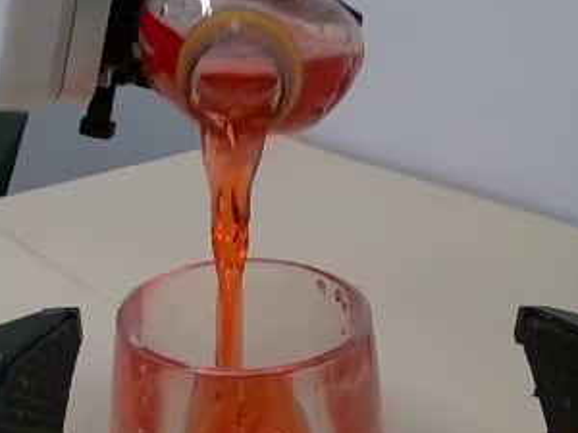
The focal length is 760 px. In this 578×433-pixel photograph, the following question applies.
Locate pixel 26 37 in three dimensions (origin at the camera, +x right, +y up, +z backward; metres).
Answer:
(-0.070, 0.048, -0.199)

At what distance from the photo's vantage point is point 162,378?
0.540 feet

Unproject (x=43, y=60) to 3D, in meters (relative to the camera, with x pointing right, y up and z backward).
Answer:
(-0.067, 0.043, -0.204)

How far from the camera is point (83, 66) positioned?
0.21 m

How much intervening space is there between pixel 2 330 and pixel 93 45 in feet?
0.47

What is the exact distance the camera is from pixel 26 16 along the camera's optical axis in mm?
197

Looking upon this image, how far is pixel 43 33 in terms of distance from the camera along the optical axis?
20.1 cm

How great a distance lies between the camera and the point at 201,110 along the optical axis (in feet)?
0.61

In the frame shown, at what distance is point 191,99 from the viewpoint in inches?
7.25

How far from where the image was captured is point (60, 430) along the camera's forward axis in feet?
0.29

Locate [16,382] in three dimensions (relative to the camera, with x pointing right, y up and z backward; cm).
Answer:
(-2.7, -1.7, -7.3)

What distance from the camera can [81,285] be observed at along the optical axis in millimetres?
558

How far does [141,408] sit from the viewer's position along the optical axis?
16.9cm
